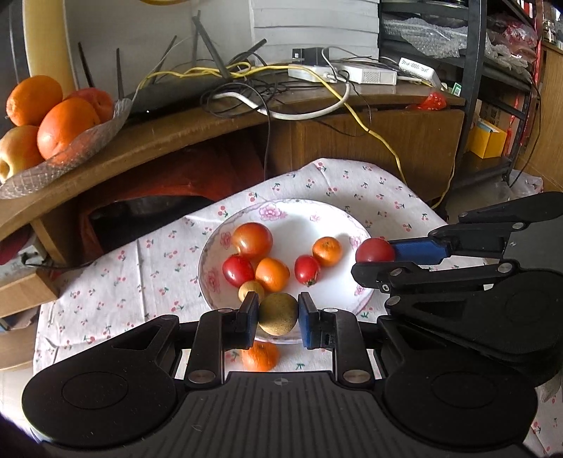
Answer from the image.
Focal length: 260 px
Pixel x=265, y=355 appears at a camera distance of 20.2 cm.
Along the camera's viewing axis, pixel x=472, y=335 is 6.4 cm out.
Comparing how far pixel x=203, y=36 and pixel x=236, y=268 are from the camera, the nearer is pixel x=236, y=268.
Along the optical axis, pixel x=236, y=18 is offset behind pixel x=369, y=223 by 15.8 cm.
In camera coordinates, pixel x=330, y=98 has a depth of 34.8 cm.
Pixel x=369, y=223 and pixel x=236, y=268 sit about 18.4 cm from each other.
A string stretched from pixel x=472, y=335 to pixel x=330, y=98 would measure 37.1 cm.
